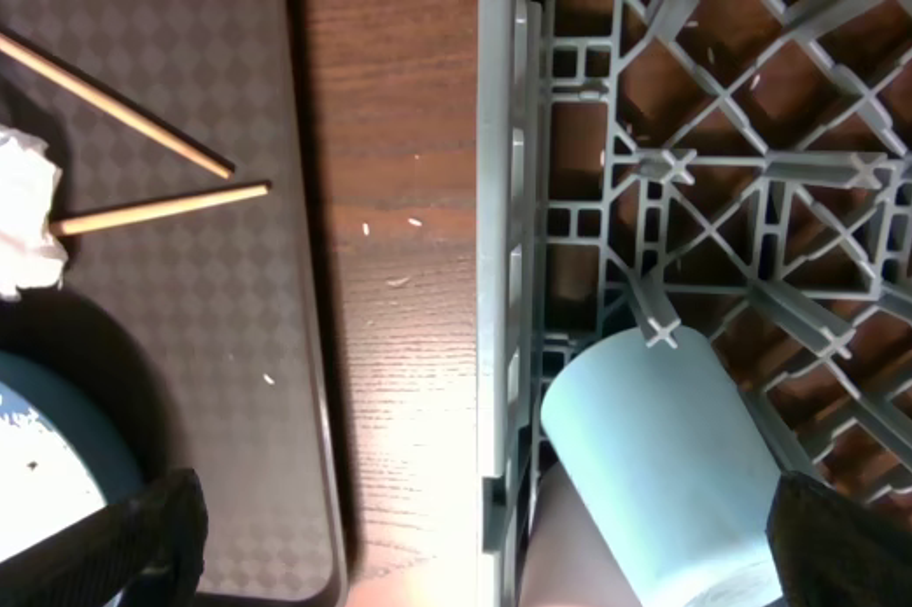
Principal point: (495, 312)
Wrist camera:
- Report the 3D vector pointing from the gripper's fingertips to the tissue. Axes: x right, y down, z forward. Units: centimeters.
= (-25.3, -6.4, 19.6)
